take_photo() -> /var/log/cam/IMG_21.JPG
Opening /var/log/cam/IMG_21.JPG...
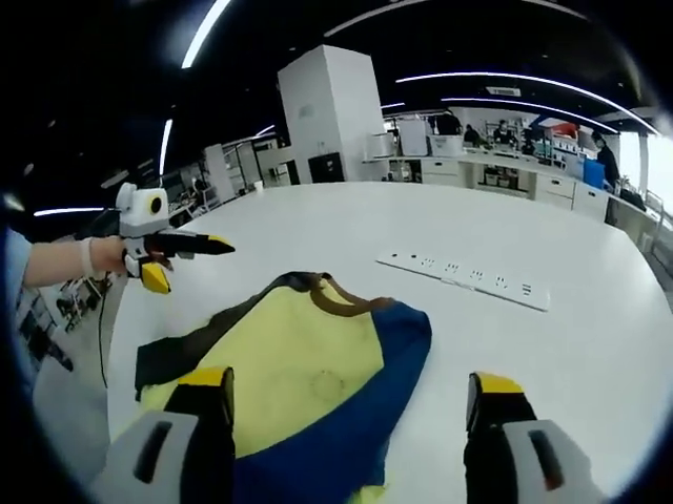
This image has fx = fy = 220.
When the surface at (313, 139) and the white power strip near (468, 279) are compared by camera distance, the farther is the surface at (313, 139).
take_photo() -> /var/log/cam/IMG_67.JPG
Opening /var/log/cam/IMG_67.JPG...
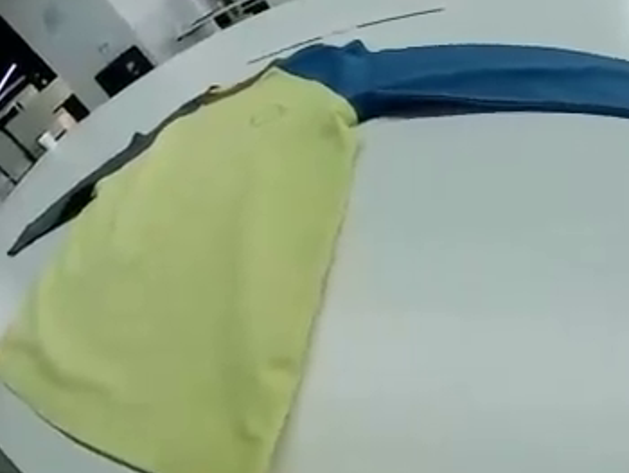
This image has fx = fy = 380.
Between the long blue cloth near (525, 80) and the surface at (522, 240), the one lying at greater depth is the long blue cloth near (525, 80).
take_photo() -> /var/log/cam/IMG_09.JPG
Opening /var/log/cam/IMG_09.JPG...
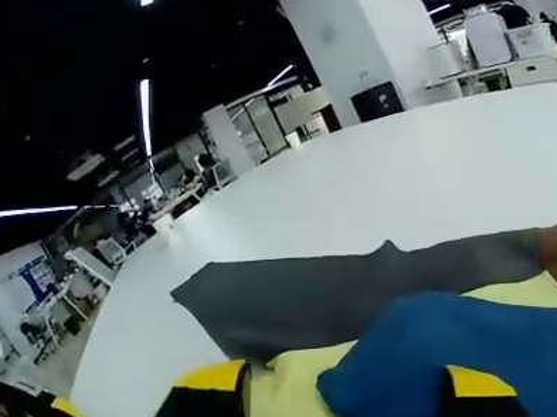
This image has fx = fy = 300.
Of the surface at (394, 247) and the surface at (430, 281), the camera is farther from the surface at (394, 247).
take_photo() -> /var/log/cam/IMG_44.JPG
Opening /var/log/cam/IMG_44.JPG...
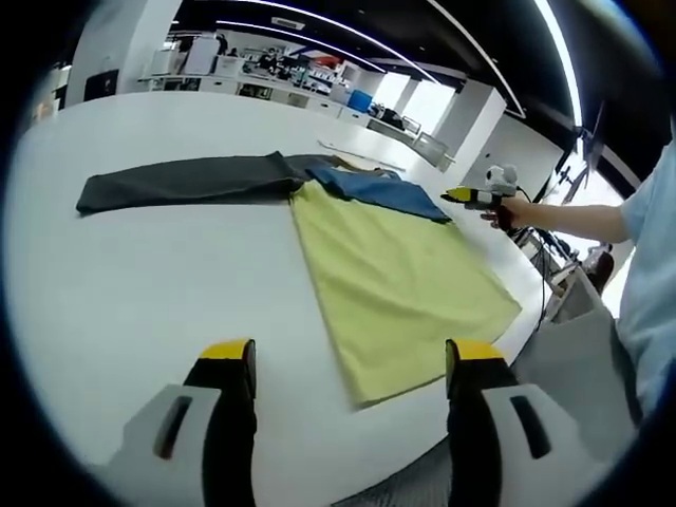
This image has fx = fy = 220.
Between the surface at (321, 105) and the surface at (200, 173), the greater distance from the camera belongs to the surface at (321, 105).
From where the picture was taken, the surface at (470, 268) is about 34.4 centimetres away.
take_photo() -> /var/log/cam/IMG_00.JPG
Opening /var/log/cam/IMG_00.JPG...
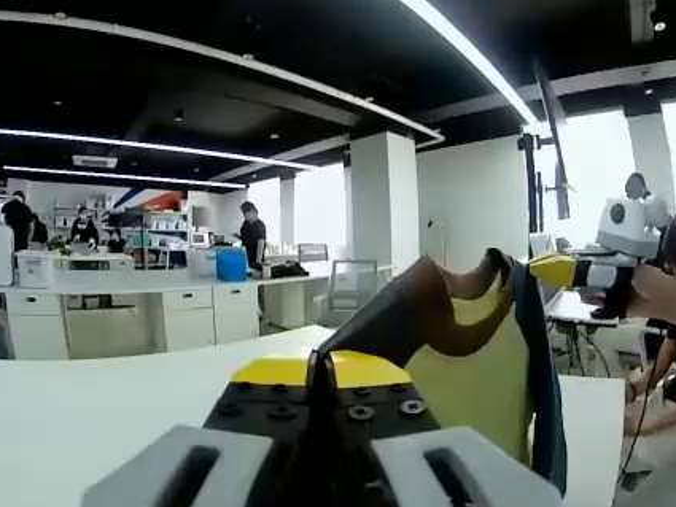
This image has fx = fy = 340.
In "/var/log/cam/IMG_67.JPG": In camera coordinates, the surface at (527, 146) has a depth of 17.4 centimetres.
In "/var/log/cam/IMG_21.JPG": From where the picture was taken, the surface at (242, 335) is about 24.6 centimetres away.
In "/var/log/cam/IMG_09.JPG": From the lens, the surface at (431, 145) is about 45.3 centimetres away.
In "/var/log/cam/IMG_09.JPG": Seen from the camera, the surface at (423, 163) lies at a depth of 38.6 centimetres.
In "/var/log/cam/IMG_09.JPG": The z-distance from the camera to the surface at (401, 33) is 218.2 centimetres.
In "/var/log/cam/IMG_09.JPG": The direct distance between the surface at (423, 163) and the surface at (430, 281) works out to 27.0 centimetres.
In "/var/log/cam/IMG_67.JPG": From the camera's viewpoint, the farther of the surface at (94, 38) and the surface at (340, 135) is the surface at (94, 38).
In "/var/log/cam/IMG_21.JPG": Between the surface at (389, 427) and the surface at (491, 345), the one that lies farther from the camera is the surface at (491, 345).
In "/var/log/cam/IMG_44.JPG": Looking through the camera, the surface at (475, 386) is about 6.4 centimetres away.
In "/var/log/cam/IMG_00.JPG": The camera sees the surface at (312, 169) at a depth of 579.4 centimetres.
